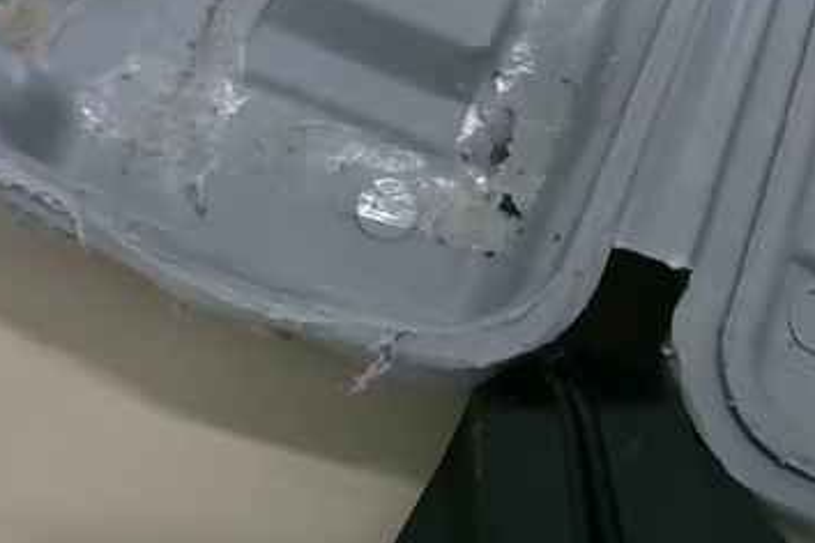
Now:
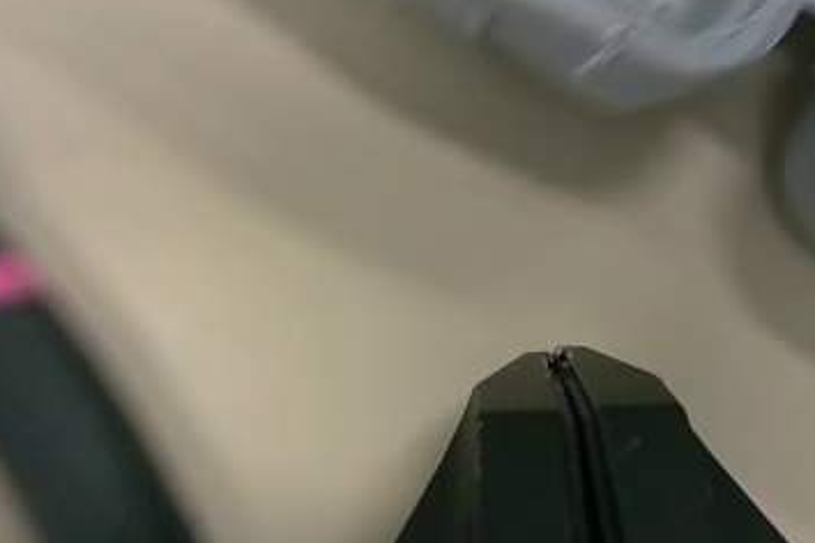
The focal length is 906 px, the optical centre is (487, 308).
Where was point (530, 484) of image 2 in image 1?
on the gripper
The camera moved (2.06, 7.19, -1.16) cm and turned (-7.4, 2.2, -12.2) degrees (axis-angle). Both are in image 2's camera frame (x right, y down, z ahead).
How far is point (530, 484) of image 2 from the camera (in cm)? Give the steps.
Match in image 1: it moves with the camera, so can't triangulate
Depth: about 6.9 cm
